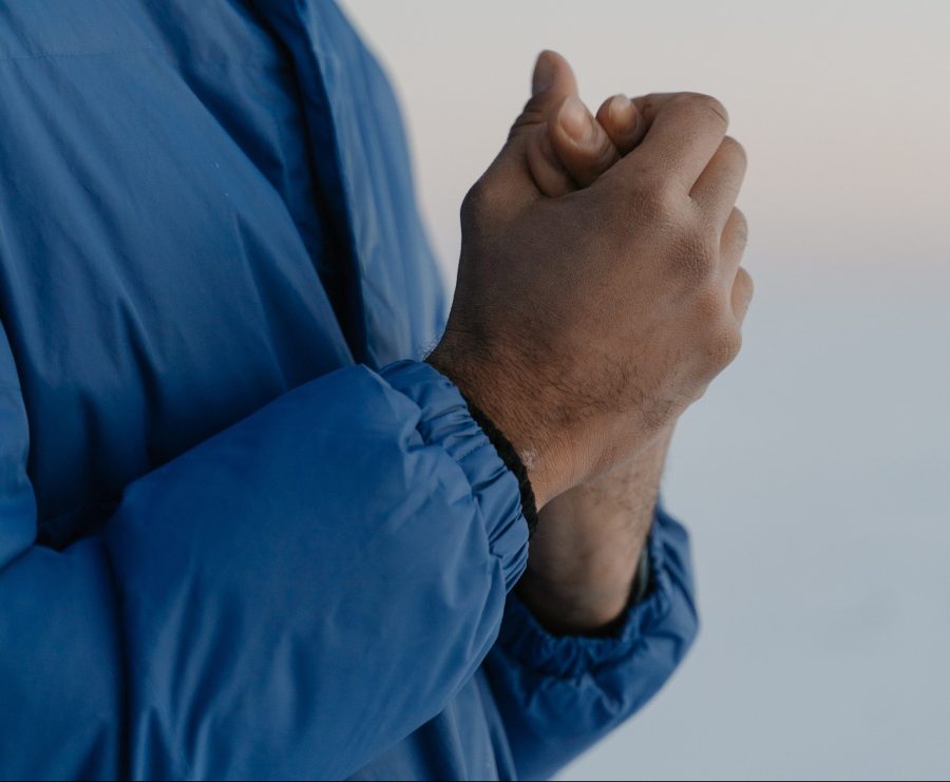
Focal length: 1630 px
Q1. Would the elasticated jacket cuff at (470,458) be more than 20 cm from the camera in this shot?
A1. yes

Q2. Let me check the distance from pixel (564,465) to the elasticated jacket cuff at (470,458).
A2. Around 4.8 cm.

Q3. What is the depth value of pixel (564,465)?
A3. Roughly 56.9 cm from the viewpoint.

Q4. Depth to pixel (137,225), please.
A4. 56.9 cm from the camera.

